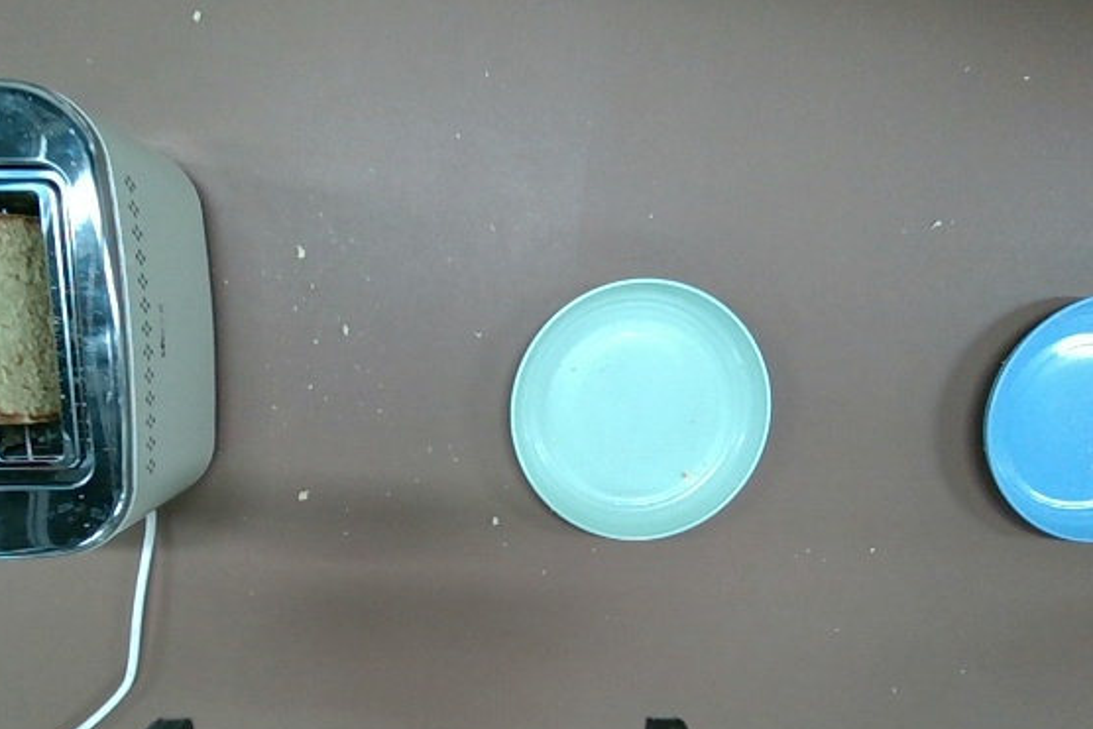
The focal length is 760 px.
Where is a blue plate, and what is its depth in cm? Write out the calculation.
Pixel: (1044, 419)
Edge pixels: (1037, 323), (1037, 529)
Size in pixels = 529 - 323 = 206 px
Actual size ≈ 16.3 cm
Depth = focal length * actual size / size in pixels = 760 * 16.3 / 206 = 60.1 cm
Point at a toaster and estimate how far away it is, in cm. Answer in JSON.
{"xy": [150, 321], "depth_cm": 43.3}
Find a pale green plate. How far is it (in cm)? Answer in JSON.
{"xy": [641, 409], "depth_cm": 58.5}
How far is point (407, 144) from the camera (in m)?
0.55
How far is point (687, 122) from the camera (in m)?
0.56
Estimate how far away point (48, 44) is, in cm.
53.2
